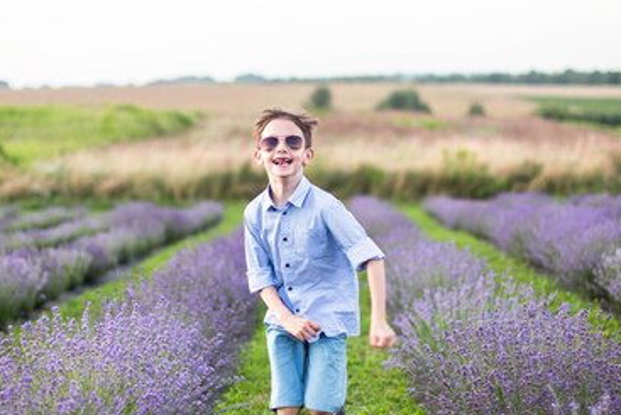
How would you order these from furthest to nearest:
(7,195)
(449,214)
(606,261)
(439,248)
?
(7,195) > (449,214) > (439,248) > (606,261)

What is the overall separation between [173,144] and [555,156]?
11.0 meters

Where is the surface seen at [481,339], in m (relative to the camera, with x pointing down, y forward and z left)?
(0.61, 3.31, -0.79)

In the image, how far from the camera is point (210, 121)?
3551cm

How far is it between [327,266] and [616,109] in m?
14.8

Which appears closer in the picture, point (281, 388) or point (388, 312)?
point (281, 388)

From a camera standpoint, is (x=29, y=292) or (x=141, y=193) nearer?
(x=29, y=292)

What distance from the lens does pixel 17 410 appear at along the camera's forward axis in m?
2.60

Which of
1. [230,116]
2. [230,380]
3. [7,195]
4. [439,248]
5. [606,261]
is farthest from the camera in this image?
[230,116]

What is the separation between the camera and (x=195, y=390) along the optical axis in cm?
319

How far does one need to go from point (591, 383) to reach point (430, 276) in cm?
274

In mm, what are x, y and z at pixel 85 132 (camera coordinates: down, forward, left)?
(-2808, 26609, 8473)

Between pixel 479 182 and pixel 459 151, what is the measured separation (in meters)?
1.13

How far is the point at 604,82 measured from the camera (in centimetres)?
1423

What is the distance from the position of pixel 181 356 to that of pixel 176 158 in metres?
15.3

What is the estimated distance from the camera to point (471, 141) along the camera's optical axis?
62.9 ft

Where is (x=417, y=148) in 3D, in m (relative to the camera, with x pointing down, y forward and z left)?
(-1.59, 18.98, -2.85)

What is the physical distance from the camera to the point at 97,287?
7.97 m

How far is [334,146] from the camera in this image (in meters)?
19.2

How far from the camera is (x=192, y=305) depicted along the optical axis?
4.69 m

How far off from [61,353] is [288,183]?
3.97ft

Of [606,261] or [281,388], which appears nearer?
[281,388]

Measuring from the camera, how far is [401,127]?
2393 cm
